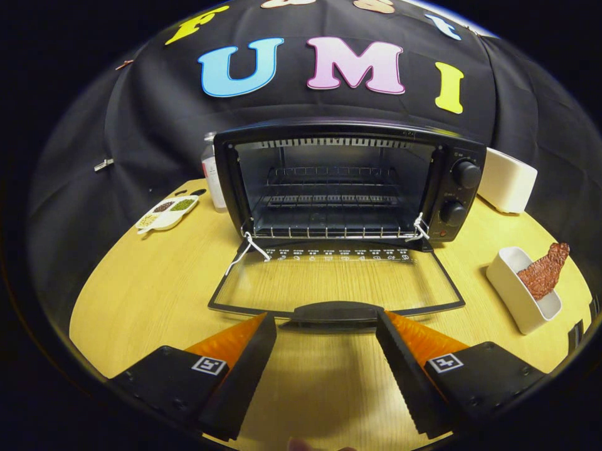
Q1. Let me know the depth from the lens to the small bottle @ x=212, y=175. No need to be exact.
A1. 38cm

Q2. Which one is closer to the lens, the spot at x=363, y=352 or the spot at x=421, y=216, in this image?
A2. the spot at x=363, y=352

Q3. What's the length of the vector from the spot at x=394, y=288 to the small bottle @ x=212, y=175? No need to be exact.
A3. 40cm

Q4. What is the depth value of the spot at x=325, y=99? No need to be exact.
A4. 57cm

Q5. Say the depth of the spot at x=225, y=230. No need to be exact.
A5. 39cm

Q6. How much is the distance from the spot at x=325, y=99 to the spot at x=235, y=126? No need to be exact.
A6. 33cm

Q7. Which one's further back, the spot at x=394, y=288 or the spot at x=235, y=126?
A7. the spot at x=235, y=126

